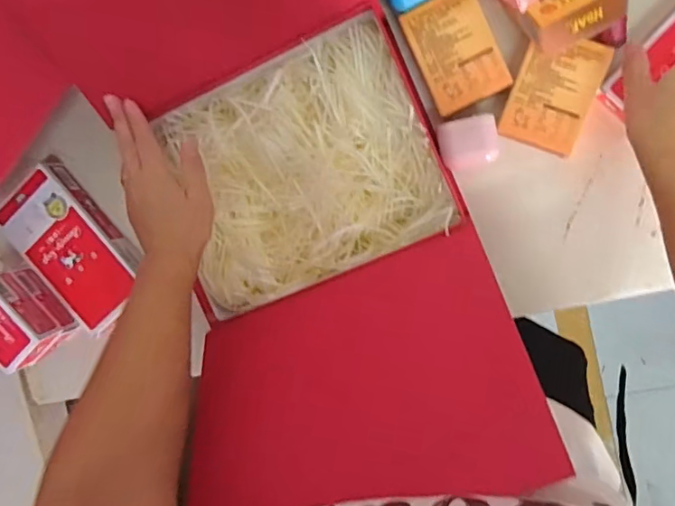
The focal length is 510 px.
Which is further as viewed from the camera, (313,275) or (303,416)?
(313,275)

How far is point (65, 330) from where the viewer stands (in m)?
0.560

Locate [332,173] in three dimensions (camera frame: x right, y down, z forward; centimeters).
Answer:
(-0.3, -7.3, 46.4)

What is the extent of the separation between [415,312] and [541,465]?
0.469 ft

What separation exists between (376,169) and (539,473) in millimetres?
275

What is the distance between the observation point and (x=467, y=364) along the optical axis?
0.363 metres

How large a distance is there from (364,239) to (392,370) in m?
0.144

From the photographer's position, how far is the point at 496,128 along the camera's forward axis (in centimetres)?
45.1

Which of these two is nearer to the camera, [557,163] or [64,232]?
[557,163]

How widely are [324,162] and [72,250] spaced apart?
30.1 cm

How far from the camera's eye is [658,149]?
346 millimetres

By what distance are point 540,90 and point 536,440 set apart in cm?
29.6

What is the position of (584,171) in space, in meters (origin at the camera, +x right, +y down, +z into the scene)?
(0.240, -0.079, 0.471)

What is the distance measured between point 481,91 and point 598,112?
11.6 centimetres

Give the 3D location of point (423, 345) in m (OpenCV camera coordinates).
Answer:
(0.067, 0.070, 0.388)

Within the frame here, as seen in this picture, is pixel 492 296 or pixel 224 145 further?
pixel 224 145

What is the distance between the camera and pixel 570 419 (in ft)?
1.366

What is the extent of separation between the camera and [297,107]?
1.549 ft

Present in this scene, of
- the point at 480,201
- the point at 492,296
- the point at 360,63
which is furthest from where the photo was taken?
the point at 480,201

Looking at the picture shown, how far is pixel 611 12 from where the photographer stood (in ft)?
1.264

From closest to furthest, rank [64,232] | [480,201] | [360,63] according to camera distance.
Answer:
[360,63]
[480,201]
[64,232]

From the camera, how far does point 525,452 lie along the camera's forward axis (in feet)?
1.022

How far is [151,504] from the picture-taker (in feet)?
1.050
